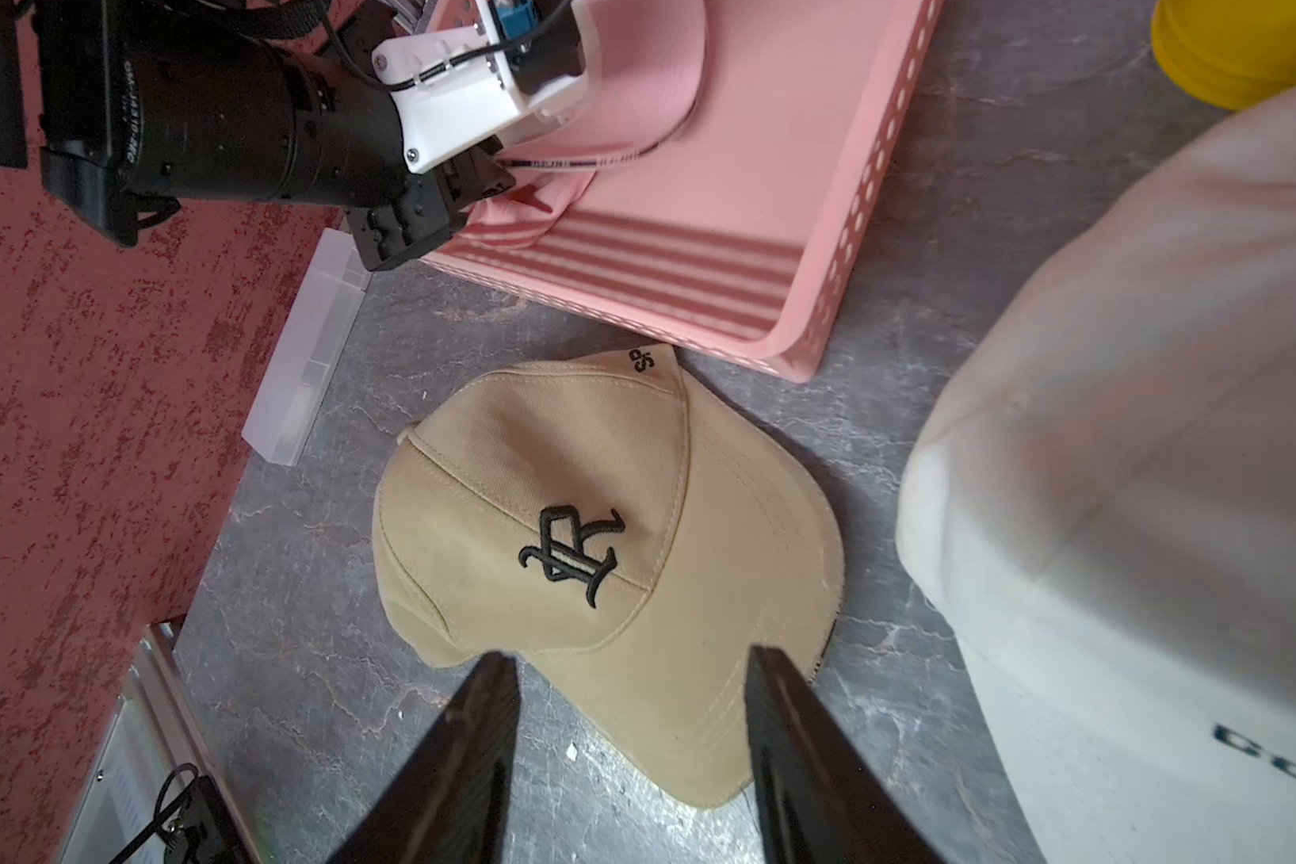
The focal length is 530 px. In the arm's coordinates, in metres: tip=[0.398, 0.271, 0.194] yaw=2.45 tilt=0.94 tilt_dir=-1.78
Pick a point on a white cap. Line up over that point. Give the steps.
White cap: at (1150, 406)
Where the gripper would land: (824, 627)
Offset right in the picture ≈ 0.095 m
Offset up in the picture ≈ 0.051 m
Picture right, in the arm's axes = (cos(yaw), sin(yaw)) = (cos(2.45), sin(2.45)) = (-0.770, 0.638)
Picture up, in the arm's axes = (-sin(yaw), cos(yaw)) = (-0.638, -0.770)
Move = offset right × picture right + offset up × picture up = 0.095 × (-0.770, 0.638) + 0.051 × (-0.638, -0.770) = (-0.106, 0.021) m
Goal = tip + move = (0.398, 0.271) + (-0.106, 0.021) = (0.292, 0.292) m
Distance to move = √((-0.106)² + 0.021²) = 0.108 m
Lined up already (within 0.02 m)? 0.108 ≥ 0.02, so no
